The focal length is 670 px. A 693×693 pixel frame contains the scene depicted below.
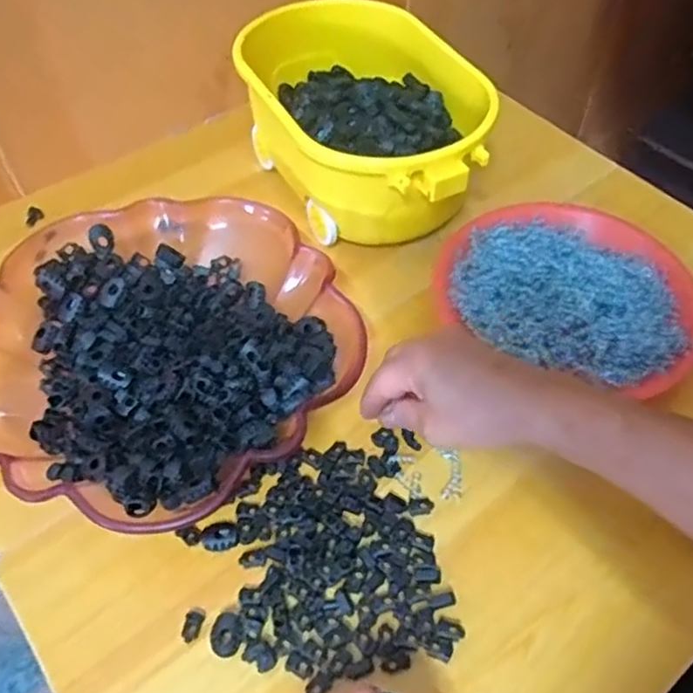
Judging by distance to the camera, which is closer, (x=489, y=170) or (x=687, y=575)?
(x=687, y=575)

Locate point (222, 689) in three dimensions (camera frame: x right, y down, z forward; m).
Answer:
(-0.065, 0.182, 0.356)

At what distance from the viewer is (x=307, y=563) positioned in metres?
0.39

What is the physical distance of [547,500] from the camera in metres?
0.42

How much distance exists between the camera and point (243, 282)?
51.0 centimetres

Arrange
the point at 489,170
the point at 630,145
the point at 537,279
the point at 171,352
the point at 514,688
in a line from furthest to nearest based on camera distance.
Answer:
the point at 630,145, the point at 489,170, the point at 537,279, the point at 171,352, the point at 514,688

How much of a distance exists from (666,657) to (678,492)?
9.4cm

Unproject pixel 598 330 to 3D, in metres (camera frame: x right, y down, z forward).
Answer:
(0.182, -0.012, 0.475)

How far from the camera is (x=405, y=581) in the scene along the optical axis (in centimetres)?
38.6

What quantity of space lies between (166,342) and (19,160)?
25.6cm

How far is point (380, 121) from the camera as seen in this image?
0.53 m

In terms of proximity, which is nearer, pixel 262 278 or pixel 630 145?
pixel 262 278

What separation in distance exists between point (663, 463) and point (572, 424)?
5.1 centimetres

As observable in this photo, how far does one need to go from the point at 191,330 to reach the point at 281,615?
0.663 ft

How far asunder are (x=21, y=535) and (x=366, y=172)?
321 millimetres

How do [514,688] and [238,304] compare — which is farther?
[238,304]

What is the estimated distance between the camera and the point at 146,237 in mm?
515

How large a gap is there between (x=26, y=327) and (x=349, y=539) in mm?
262

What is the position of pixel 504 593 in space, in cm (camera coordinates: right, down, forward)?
(9.2, 14.5, 38.7)

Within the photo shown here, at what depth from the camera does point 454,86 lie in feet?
1.83

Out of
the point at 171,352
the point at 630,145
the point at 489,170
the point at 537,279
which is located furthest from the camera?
the point at 630,145

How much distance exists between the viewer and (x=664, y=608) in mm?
378

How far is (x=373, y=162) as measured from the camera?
1.501 feet
